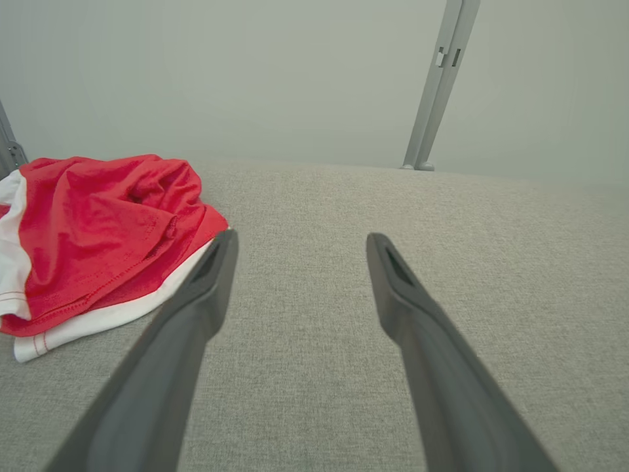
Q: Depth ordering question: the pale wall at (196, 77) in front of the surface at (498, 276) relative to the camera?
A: No
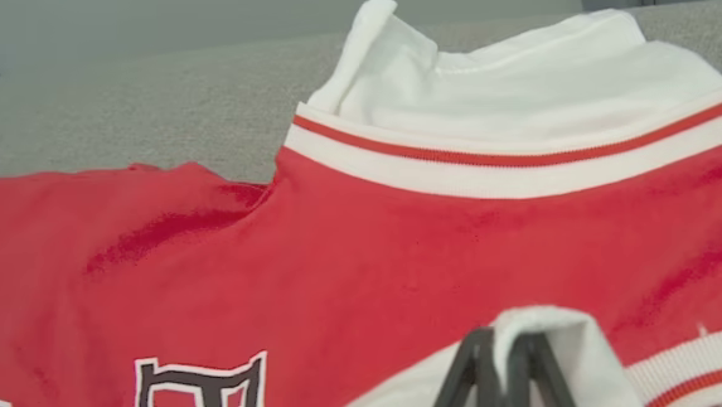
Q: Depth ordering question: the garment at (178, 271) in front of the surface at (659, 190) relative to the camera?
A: No
